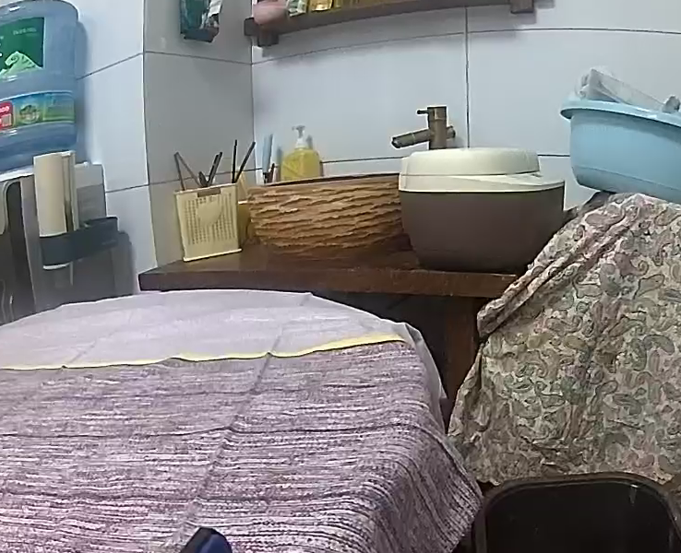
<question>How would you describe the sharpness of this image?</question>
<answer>The image is somewhat soft, with fine details appearing smeared.</answer>
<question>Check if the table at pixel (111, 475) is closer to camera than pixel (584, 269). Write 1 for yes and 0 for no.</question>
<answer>1</answer>
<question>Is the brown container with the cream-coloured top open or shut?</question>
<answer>Shut</answer>
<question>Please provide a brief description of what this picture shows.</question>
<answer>The picture shows a tiled indoor area with a cloth-covered surface in the foreground and a wooden counter behind it holding a textured brown basin, a tap, a lidded container and a utensil holder.</answer>
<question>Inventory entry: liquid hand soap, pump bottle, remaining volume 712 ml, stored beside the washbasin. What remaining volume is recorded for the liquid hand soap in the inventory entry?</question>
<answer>The recorded remaining volume is 712 ml.</answer>
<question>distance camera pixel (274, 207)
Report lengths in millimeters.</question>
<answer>1031 millimeters</answer>
